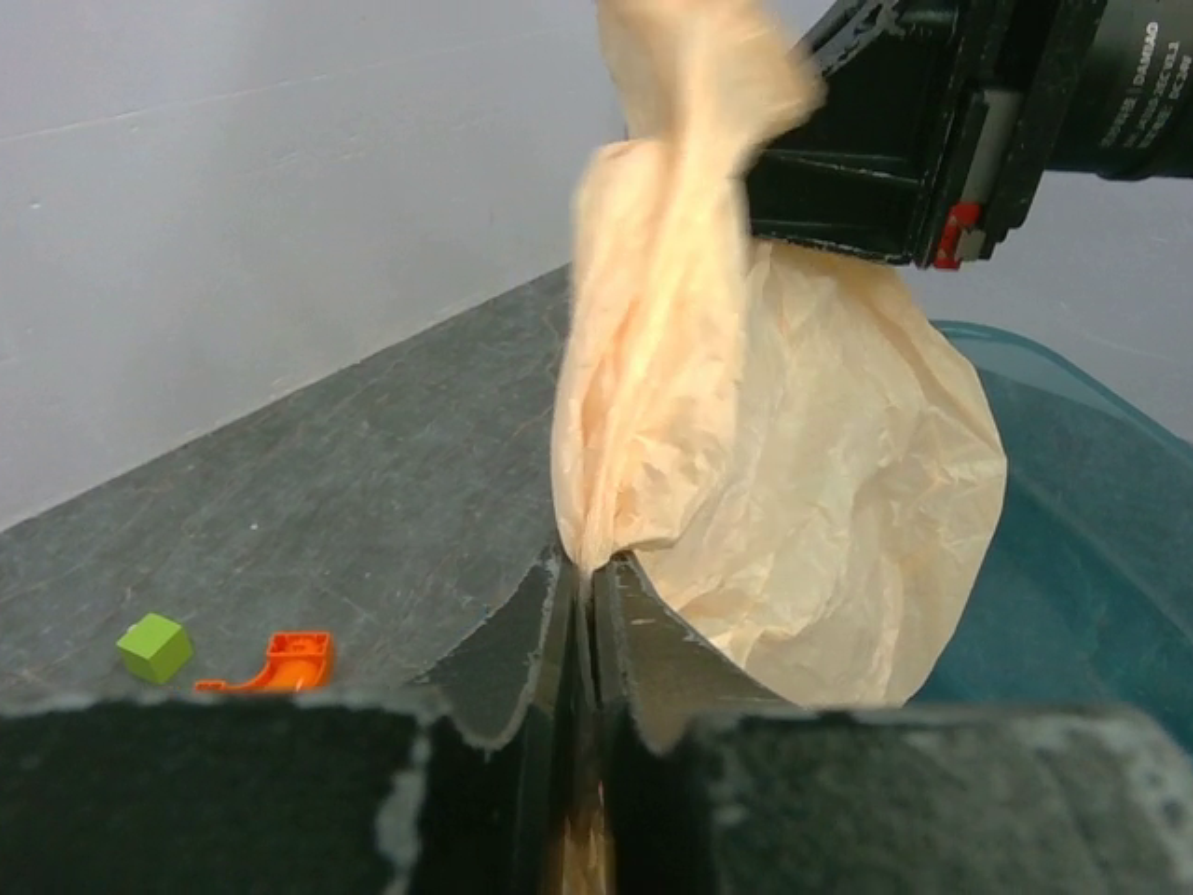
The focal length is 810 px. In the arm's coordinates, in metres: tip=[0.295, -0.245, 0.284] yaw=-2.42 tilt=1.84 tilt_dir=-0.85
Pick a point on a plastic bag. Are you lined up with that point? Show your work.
Plastic bag: pixel (822, 429)
Where the gripper would land if lowered vertically: (585, 550)
Offset right in the image ~ 0.064 m
Offset up in the image ~ 0.071 m
Image right, in the arm's axes = (cos(yaw), sin(yaw)) = (cos(-2.42), sin(-2.42)) = (-0.751, -0.661)
Image up, in the arm's axes = (-sin(yaw), cos(yaw)) = (0.661, -0.751)
Move = offset right * image right + offset up * image up = 0.064 * (-0.751, -0.661) + 0.071 * (0.661, -0.751) = (-0.001, -0.096) m
New position = tip + move = (0.295, -0.245) + (-0.001, -0.096) = (0.294, -0.341) m
Length of the move = sqrt((-0.001)**2 + (-0.096)**2) = 0.096 m
Lined up (within 0.02 m)? 0.096 >= 0.02, so no
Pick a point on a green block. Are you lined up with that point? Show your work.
Green block: pixel (157, 651)
Where the gripper would land if lowered vertically: (585, 550)
Offset right in the image ~ -0.238 m
Offset up in the image ~ 0.183 m (as if seen from straight overhead; perspective puts the point's pixel below the landing spot)
Image right, in the arm's axes = (cos(yaw), sin(yaw)) = (cos(-2.42), sin(-2.42)) = (-0.751, -0.661)
Image up, in the arm's axes = (-sin(yaw), cos(yaw)) = (0.661, -0.751)
Move = offset right * image right + offset up * image up = -0.238 * (-0.751, -0.661) + 0.183 * (0.661, -0.751) = (0.300, 0.020) m
New position = tip + move = (0.295, -0.245) + (0.300, 0.020) = (0.595, -0.225) m
Length of the move = sqrt(0.300**2 + 0.020**2) = 0.301 m
Lined up (within 0.02 m)? 0.301 >= 0.02, so no
